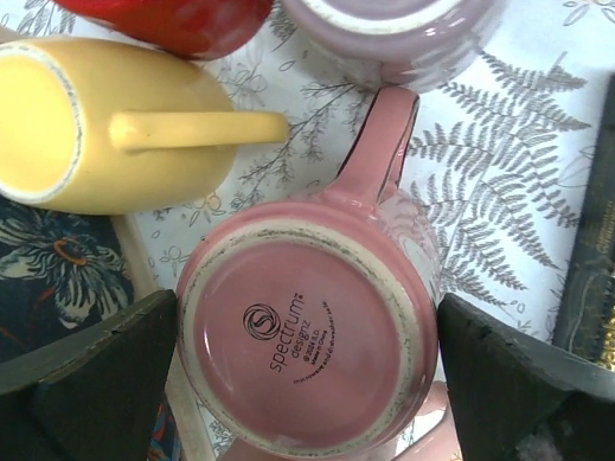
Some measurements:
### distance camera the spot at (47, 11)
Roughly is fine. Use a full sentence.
The distance from the camera to the spot at (47, 11) is 273 millimetres.

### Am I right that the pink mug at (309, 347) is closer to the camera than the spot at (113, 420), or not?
No

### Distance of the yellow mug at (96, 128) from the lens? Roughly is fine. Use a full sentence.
From where the picture was taken, the yellow mug at (96, 128) is about 164 millimetres away.

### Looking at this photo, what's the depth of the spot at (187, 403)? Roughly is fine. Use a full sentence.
The spot at (187, 403) lies at roughly 283 millimetres from the camera.

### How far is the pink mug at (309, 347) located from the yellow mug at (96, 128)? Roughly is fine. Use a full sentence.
Measured point to point, the pink mug at (309, 347) and the yellow mug at (96, 128) are 108 millimetres apart.

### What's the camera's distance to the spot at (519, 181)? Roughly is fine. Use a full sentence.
The camera sees the spot at (519, 181) at a depth of 220 millimetres.

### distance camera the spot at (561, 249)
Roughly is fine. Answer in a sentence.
The camera's distance to the spot at (561, 249) comes out to 220 millimetres.

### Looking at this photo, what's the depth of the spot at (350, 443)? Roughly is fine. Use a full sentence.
The picture puts the spot at (350, 443) at a depth of 132 millimetres.

